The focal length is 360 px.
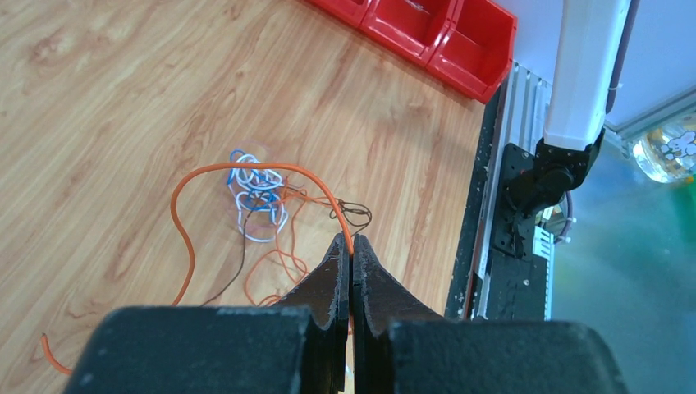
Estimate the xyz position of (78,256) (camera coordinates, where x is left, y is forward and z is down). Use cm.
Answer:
(26.3, 33.4, 5.3)

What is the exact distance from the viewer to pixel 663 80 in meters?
0.64

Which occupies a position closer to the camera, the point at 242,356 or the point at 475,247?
the point at 242,356

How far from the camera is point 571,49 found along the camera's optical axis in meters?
0.38

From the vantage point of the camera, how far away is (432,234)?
0.49m

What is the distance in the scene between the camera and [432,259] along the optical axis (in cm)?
47.6

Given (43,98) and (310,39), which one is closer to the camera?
(43,98)

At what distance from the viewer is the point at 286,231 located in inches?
16.41

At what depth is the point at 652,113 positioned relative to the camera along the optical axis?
0.69 metres

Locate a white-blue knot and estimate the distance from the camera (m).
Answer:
[258, 193], 0.396 m

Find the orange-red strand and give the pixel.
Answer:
(185, 238)

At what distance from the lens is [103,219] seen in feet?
1.16

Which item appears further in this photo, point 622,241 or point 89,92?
point 622,241

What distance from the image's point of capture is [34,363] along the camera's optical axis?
0.30 m

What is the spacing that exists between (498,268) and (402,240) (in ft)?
0.51

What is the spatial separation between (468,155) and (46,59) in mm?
560

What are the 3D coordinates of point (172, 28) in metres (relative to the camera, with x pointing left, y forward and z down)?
(0.236, 0.457, -0.224)

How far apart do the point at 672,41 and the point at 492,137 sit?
1.090 ft

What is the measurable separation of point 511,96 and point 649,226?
0.36m
